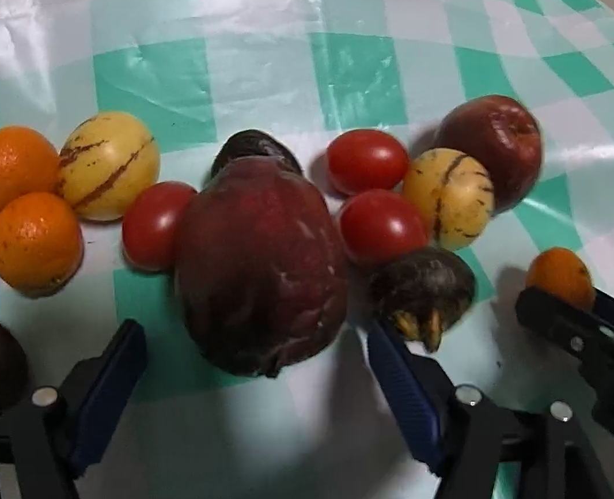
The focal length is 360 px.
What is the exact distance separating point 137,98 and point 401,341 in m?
0.146

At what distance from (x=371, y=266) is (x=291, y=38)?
11.8 cm

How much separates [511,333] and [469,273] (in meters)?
0.055

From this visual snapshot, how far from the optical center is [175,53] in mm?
137

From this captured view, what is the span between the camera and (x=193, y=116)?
0.489ft

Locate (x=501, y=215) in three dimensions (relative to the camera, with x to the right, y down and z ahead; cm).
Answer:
(11.2, -1.8, 18.0)

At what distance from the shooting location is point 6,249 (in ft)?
0.291

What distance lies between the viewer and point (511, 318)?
0.470 feet

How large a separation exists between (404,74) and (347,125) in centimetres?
5.1

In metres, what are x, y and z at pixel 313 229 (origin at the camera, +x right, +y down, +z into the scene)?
(0.001, -0.005, 0.085)

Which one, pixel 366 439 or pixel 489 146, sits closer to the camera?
pixel 366 439

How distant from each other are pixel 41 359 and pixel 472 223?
0.567 ft

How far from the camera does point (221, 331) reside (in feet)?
0.263

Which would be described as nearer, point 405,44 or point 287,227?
point 287,227

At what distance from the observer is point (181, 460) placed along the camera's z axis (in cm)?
9.4

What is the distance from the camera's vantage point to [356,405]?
114mm

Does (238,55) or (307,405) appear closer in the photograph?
(307,405)

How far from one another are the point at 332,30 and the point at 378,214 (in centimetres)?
10.8

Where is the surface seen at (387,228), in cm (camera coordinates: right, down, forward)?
(2.8, -0.7, 12.1)

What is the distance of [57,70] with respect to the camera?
0.117 meters

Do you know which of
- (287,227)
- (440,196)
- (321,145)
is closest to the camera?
(287,227)

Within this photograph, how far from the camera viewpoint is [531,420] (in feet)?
0.233

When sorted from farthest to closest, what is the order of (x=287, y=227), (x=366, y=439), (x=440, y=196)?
(x=440, y=196), (x=366, y=439), (x=287, y=227)
